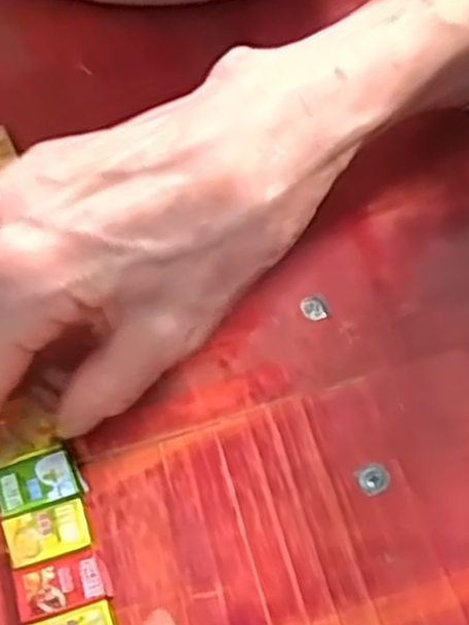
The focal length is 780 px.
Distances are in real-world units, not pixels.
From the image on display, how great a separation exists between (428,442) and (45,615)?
13.4cm

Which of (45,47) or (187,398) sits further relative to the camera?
(45,47)

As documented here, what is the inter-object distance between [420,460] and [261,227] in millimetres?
102

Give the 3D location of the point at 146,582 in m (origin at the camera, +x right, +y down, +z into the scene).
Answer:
(-0.028, 0.085, 0.239)

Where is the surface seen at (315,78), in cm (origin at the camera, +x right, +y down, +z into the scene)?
(2.2, -6.2, 21.8)

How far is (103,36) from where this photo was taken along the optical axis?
0.362 m

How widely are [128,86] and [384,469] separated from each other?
0.214 metres

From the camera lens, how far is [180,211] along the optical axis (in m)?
0.202

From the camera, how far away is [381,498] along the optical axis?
0.819 feet

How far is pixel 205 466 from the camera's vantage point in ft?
0.844

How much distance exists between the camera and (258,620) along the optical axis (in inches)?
9.14

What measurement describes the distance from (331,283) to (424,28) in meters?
0.094

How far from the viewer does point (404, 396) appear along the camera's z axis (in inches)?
10.49

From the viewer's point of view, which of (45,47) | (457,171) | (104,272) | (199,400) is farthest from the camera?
(45,47)

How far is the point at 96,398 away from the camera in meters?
0.234

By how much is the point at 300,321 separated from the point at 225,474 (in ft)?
0.216

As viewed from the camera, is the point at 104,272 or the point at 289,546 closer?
the point at 104,272

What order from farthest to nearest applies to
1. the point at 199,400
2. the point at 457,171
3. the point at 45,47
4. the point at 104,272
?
the point at 45,47, the point at 457,171, the point at 199,400, the point at 104,272

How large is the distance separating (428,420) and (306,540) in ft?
0.195

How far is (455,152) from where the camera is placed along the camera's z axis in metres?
0.319

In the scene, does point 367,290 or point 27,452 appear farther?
point 367,290

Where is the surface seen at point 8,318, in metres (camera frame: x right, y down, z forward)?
(-0.056, 0.002, 0.197)

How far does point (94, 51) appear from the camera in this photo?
361 millimetres
